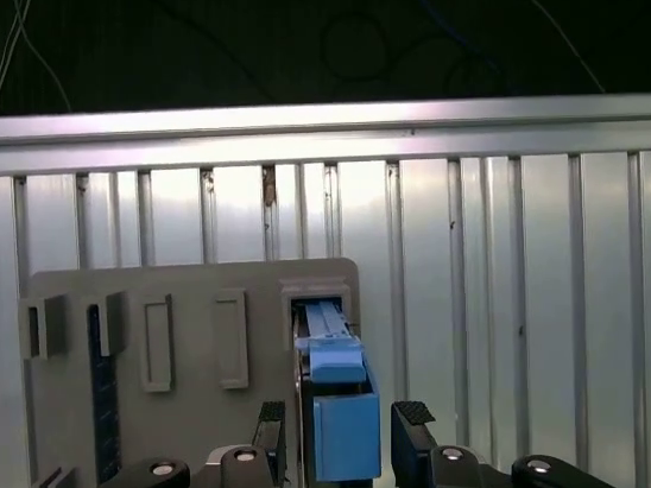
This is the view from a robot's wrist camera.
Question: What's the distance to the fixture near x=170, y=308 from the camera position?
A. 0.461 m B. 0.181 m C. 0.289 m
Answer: C.

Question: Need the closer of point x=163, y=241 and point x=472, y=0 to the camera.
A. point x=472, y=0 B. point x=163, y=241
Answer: B.

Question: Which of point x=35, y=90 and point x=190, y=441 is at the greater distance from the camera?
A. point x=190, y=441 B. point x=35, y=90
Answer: B.

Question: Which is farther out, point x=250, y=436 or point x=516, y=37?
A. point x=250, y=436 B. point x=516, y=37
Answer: B.

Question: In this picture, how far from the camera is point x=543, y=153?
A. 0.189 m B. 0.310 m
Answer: B.

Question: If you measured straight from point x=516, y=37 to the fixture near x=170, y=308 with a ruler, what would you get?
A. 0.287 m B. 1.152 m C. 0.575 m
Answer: B.

